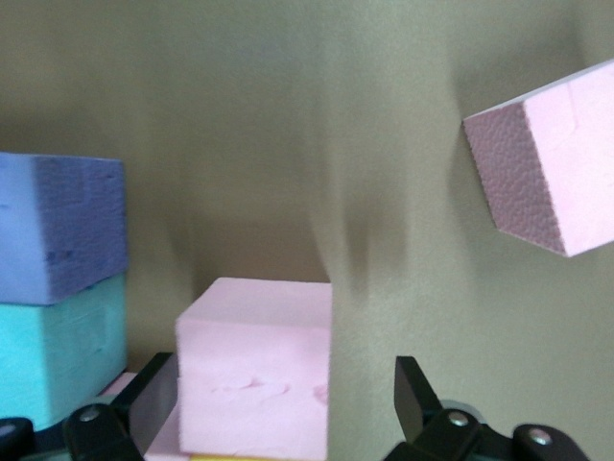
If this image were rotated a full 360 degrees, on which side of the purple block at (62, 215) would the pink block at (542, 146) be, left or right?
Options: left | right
right
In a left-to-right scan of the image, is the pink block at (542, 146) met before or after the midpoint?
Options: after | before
after
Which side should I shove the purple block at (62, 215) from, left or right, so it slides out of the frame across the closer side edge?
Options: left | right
right
